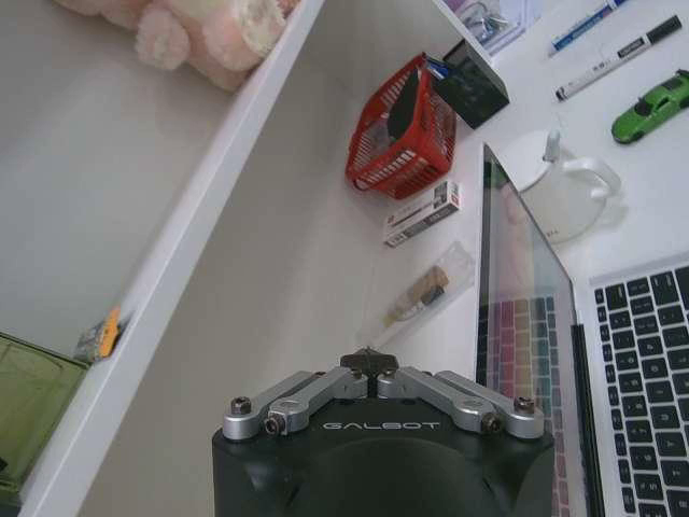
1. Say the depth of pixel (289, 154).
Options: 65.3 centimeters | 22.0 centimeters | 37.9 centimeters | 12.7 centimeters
65.3 centimeters
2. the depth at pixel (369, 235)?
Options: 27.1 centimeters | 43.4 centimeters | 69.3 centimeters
69.3 centimeters
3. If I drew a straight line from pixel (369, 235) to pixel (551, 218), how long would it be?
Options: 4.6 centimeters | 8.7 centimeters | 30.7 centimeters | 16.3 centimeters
30.7 centimeters
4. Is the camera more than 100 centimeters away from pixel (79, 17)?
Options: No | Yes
No
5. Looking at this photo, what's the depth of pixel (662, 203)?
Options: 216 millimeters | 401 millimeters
401 millimeters
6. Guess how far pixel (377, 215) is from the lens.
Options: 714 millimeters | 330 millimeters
714 millimeters
